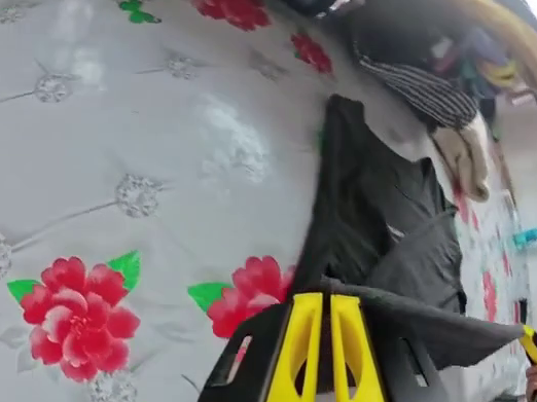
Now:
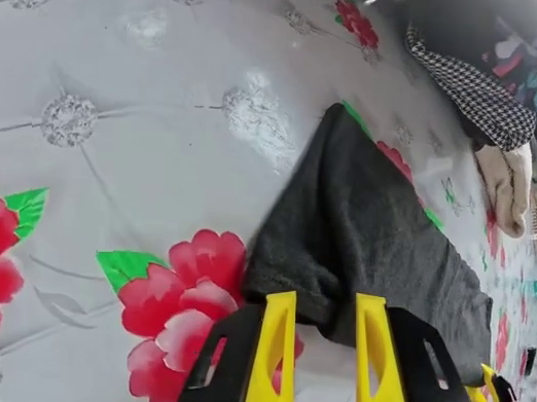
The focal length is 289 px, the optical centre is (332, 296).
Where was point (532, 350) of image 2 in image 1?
[523, 300]
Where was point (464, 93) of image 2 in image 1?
[412, 89]
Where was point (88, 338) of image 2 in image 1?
[193, 348]
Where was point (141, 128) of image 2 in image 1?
[191, 193]
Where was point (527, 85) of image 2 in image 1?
[464, 77]
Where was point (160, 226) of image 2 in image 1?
[225, 260]
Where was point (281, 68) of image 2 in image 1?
[269, 119]
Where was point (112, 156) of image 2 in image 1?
[178, 218]
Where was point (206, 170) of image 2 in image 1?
[242, 214]
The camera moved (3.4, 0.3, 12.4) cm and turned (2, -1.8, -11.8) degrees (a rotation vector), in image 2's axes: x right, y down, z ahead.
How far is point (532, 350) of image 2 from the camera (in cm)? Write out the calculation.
In image 1: (523, 300)
Lens distortion: too large to triangulate
Depth ≈ 211.1 cm
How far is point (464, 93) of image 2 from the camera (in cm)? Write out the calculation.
In image 1: (412, 89)
Lens distortion: too large to triangulate
Depth ≈ 56.3 cm
